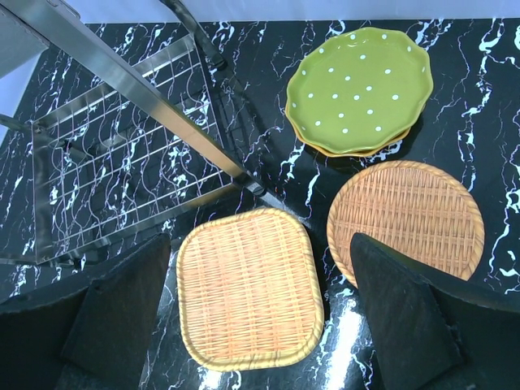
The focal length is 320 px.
(1) Turned upside down by a half turn, would the image show the round wicker plate at (409, 205) in its right half?
A) yes B) no
Solution: B
(2) Swinging the camera to the right, is the round wicker plate at (409, 205) lost from view earlier or later than the middle of the current shot?
A) later B) earlier
Solution: A
